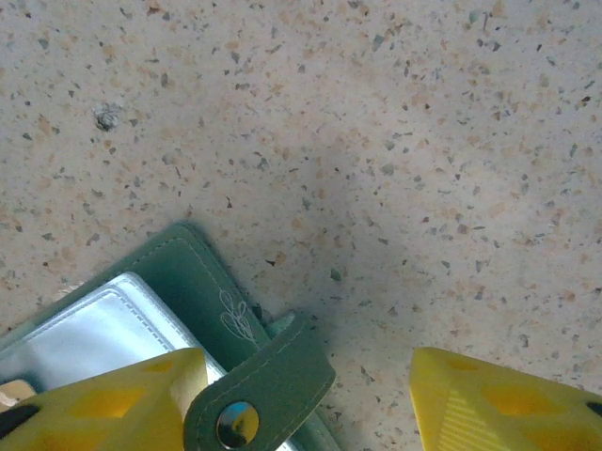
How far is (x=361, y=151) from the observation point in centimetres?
10.7

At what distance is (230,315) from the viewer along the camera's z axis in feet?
0.369

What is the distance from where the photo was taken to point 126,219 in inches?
4.33

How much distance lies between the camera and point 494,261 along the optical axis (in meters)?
0.112

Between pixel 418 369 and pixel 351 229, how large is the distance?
4.3cm

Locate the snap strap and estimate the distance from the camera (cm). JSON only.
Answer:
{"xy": [252, 396], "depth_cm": 8.0}

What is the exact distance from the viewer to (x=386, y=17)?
102mm

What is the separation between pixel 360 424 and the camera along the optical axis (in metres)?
0.120

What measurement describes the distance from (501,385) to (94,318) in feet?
0.353

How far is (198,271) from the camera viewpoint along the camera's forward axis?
0.110 m

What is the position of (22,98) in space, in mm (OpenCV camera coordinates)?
(-81, -38, 105)

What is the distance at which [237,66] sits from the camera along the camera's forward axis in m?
0.104

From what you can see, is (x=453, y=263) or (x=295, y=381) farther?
(x=453, y=263)

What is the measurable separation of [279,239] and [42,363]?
0.274 ft

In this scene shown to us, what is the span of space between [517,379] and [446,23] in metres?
0.092

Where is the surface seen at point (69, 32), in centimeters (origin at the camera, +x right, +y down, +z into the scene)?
(-6.6, -5.6, 10.3)

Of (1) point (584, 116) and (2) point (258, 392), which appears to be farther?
(1) point (584, 116)
